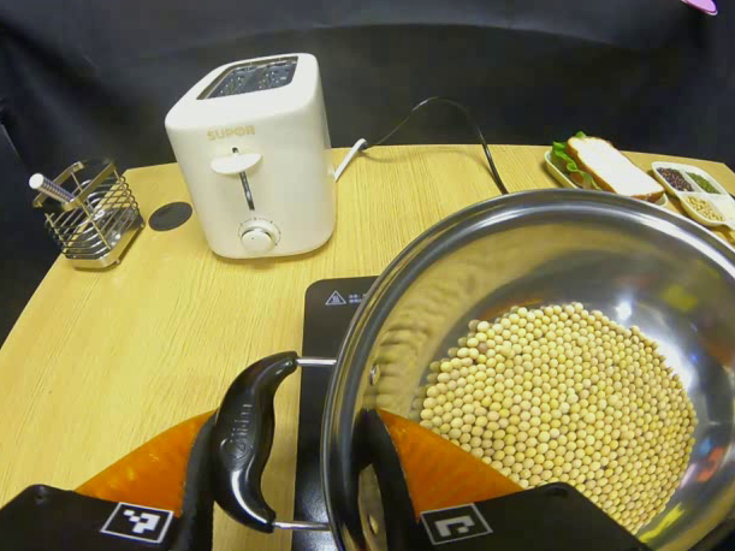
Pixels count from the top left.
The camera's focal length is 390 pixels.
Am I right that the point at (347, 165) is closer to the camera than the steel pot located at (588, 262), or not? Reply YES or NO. NO
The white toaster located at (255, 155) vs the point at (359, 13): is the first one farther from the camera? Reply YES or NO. NO
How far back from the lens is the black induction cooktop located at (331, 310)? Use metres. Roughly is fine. The depth is 0.25 metres.
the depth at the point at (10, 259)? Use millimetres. Maybe 463 millimetres.
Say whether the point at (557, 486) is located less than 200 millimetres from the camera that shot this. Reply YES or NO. YES
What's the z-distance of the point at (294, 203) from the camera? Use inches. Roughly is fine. The camera is 12 inches from the point at (294, 203).
